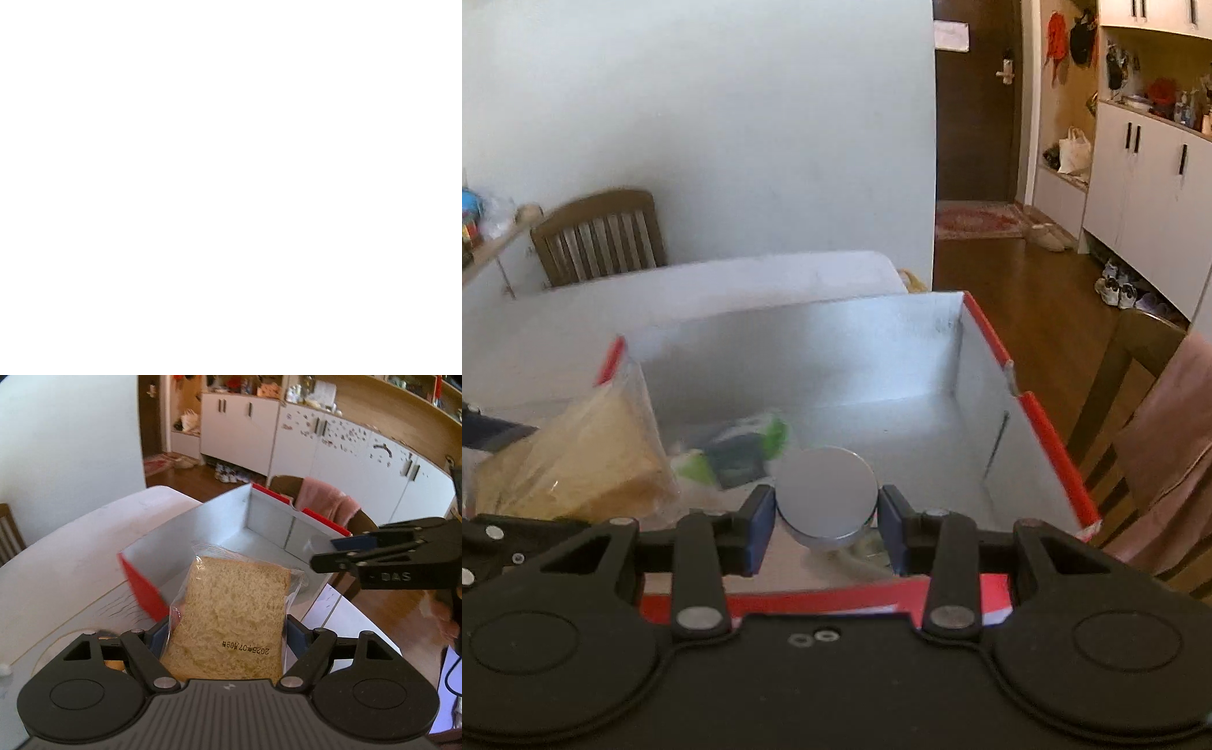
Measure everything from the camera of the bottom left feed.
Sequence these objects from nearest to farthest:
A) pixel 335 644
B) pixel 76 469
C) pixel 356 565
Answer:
pixel 335 644 < pixel 356 565 < pixel 76 469

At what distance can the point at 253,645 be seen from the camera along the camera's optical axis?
123 mm

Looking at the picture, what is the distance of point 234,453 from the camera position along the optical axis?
78.37 inches

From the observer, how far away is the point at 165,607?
8.02 inches

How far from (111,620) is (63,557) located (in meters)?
0.207

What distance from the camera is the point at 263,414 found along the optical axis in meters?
1.526

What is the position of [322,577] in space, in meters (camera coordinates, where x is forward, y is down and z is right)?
(0.359, 0.017, 0.167)

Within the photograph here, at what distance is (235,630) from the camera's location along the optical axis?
0.419 feet

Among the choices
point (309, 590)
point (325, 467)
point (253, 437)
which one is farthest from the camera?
point (253, 437)

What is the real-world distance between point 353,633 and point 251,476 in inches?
81.75

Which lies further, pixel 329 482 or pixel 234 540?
pixel 329 482

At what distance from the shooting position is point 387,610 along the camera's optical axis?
1196 mm

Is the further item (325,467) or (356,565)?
(325,467)

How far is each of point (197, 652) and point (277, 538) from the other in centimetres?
31.4

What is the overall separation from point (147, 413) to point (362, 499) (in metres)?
2.596

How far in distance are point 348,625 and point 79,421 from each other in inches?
49.81

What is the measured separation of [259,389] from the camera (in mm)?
1536

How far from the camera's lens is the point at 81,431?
717mm

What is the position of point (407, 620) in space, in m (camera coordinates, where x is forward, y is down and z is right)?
(1.136, 0.385, 1.303)

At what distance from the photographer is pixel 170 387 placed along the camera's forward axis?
190.1 cm

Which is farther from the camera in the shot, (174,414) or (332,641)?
(174,414)

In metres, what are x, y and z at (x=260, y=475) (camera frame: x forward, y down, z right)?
(2.003, -0.912, 0.321)

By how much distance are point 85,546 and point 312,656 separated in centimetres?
45.2
